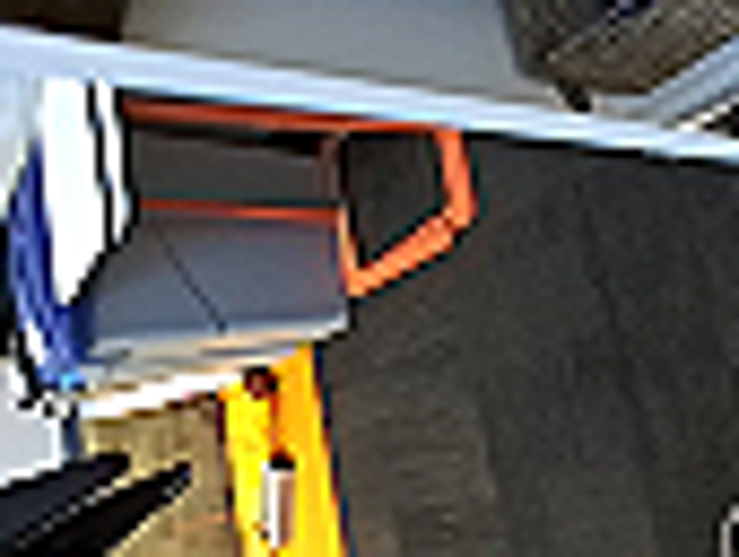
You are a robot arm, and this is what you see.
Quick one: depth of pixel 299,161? ~1.86 m
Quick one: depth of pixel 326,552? ~1.98 m
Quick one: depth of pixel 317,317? ~1.76 m
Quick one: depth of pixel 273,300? ~1.71 m
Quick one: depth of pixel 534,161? ~1.32 m
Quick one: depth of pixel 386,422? ~1.72 m
